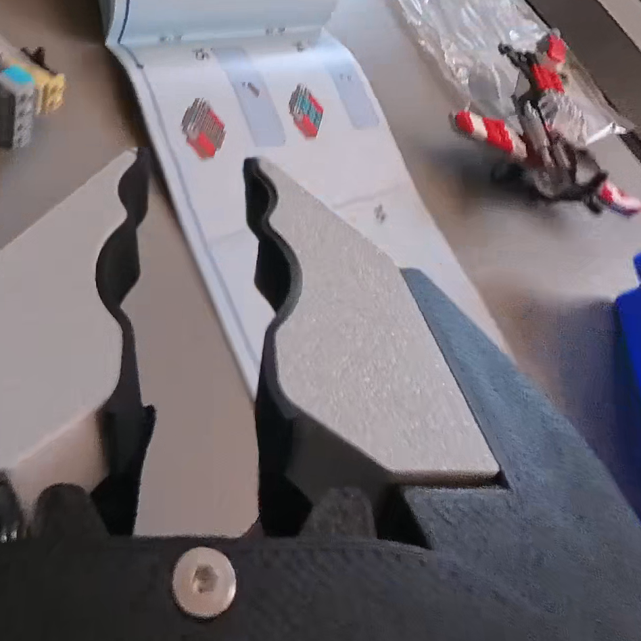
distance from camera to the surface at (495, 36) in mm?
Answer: 357
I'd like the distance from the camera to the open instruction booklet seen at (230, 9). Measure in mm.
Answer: 222
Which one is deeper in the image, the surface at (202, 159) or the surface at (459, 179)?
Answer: surface at (459, 179)
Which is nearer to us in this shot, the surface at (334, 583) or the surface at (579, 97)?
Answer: surface at (334, 583)
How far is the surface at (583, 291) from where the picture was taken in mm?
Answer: 316
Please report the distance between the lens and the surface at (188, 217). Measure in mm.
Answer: 204
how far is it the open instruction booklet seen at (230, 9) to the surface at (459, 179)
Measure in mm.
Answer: 147
